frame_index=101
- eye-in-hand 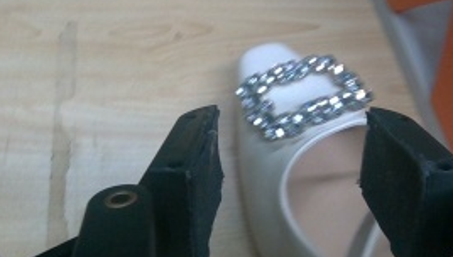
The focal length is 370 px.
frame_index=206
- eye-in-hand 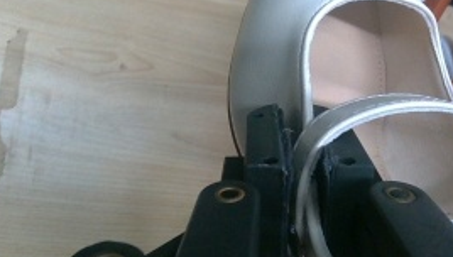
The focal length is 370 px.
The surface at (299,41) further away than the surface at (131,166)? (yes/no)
No

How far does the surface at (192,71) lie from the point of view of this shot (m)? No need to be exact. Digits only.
0.28

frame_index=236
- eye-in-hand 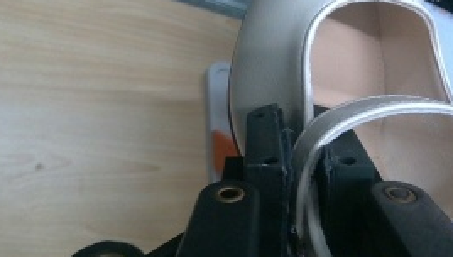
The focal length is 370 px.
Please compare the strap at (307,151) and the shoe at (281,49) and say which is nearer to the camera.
strap

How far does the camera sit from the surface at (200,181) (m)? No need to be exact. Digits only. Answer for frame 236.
0.35

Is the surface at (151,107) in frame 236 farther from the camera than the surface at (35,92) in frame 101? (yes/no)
Yes

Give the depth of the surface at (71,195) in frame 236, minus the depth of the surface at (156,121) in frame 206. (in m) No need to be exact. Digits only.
0.04

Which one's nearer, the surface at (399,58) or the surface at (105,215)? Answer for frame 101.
surface at (105,215)

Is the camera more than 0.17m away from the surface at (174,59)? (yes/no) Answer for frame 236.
Yes

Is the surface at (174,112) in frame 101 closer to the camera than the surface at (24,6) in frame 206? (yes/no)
Yes

